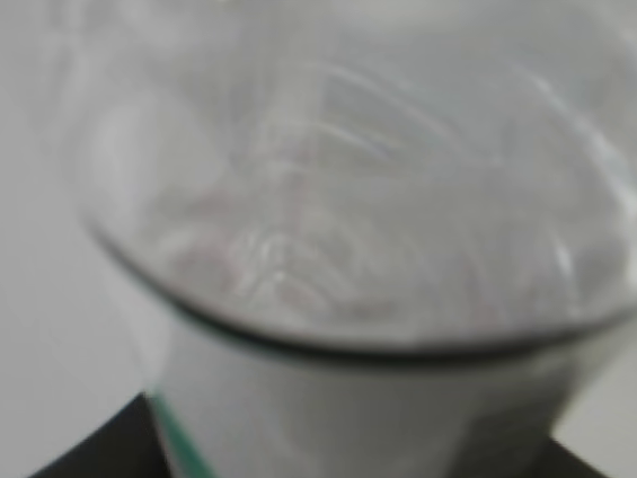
- Estimate how far from the lens pixel (594, 408) is. Roughly is fine. Tell me briefly.
- The photo places pixel (594, 408) at a depth of 28 centimeters.
- Estimate how far from the lens pixel (0, 286) is. Roughly is fine. Tell me briefly.
- The photo places pixel (0, 286) at a depth of 27 centimeters.
- Estimate how far from the lens pixel (47, 297) is. Roughly is fine. Tell me briefly.
- The photo places pixel (47, 297) at a depth of 28 centimeters.
